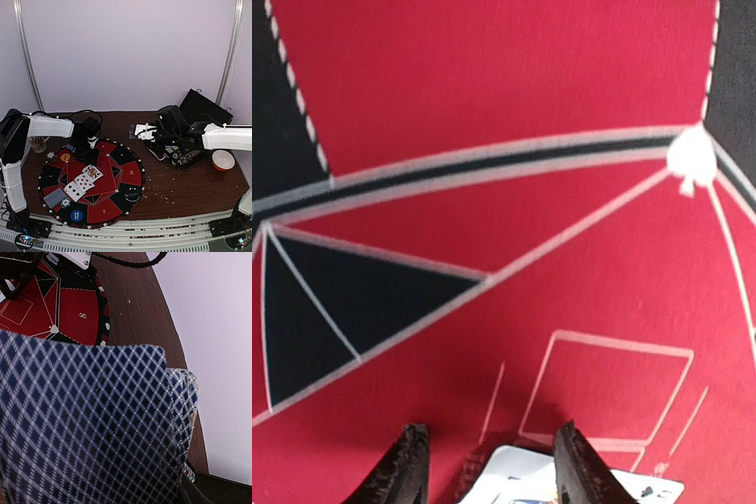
Can you tell how far the white-faced card seen at (525,465) is from the camera? (Unit: inches)
I'd say 3.7 in.
camera to the spot at (405,467) distance pls
(Unit: inches)
Its depth is about 2.7 in.
At what distance from the camera does the spot at (730,313) appear? (Unit: inches)
Maybe 3.5 in.
